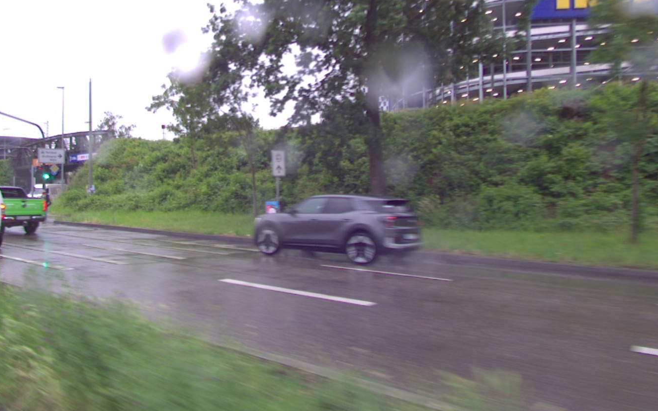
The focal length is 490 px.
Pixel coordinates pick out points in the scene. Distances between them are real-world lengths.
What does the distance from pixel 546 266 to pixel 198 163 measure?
30644 mm

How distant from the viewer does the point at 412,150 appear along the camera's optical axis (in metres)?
27.1

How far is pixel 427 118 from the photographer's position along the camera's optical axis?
1164 inches

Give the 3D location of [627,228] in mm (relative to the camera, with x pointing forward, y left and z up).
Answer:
(16958, -9321, -664)

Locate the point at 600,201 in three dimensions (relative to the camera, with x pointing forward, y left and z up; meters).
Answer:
(18.75, -9.45, 0.17)

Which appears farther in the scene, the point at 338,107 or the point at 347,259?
the point at 338,107

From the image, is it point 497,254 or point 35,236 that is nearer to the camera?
point 497,254

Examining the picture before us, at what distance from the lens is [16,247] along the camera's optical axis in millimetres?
16159

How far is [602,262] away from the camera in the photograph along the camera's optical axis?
11095 mm

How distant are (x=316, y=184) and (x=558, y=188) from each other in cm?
1257

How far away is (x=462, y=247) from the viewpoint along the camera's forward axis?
1310 centimetres

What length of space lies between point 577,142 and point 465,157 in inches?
176

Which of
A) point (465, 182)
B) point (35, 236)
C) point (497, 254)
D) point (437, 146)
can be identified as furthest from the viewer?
point (437, 146)

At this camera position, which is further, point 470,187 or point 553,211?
point 470,187

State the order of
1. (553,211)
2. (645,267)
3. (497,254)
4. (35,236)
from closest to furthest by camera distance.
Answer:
(645,267) < (497,254) < (35,236) < (553,211)

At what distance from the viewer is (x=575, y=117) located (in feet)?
78.4

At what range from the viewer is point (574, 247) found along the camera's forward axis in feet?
45.1

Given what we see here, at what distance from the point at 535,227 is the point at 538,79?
4909cm

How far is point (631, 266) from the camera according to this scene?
10817 millimetres

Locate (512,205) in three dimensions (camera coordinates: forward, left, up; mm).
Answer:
(19267, -6695, 43)

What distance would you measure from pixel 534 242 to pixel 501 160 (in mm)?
9214

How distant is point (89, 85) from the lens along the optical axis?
116 feet

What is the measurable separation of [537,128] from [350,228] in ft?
52.4
